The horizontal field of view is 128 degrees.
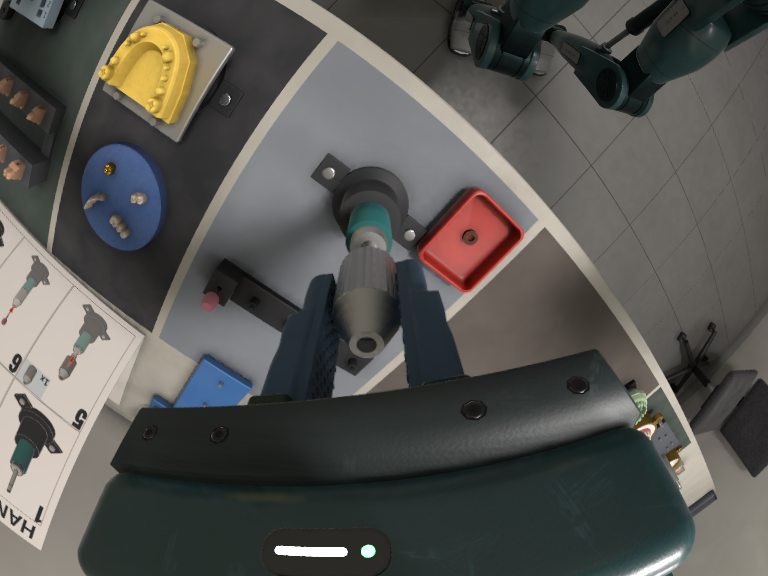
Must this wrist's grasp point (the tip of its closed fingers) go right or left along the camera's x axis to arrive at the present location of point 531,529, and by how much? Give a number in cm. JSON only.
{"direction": "right", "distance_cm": 2.7}

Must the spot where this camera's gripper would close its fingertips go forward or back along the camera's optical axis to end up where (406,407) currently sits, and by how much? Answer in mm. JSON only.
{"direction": "back", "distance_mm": 92}

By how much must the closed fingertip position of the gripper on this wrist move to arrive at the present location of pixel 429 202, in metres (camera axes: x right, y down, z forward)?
(0.044, -0.068, 0.118)

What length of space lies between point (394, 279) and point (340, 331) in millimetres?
33

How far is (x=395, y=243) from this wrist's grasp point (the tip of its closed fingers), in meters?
0.141

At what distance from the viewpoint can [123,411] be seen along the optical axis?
0.406 meters

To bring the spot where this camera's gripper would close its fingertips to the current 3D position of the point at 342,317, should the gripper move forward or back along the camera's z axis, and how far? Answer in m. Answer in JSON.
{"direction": "back", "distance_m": 0.031}

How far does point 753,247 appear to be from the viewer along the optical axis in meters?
1.181

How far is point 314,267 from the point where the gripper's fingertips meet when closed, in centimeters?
15.5

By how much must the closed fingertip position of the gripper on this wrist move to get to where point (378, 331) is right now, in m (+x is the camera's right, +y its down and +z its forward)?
(0.005, 0.015, -0.037)

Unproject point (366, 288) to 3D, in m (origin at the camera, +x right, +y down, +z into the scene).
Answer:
(-0.006, 0.000, 0.124)

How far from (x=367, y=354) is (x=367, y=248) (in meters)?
0.054

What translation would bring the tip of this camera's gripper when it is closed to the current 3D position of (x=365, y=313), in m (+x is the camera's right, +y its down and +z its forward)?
(0.001, 0.009, -0.035)

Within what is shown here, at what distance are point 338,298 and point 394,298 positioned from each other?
21 millimetres

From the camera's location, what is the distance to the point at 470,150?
24.9cm

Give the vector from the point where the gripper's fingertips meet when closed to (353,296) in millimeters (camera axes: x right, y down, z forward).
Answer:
(-4, 4, -30)

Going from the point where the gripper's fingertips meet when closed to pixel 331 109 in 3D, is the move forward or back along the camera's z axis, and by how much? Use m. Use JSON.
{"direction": "forward", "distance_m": 0.079}

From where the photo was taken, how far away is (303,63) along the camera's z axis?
8.37 inches

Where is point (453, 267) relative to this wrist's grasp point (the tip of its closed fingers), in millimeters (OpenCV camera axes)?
(67, -17, 143)

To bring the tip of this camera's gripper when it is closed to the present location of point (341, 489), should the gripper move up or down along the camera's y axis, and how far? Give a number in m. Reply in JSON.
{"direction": "down", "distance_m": 0.033}
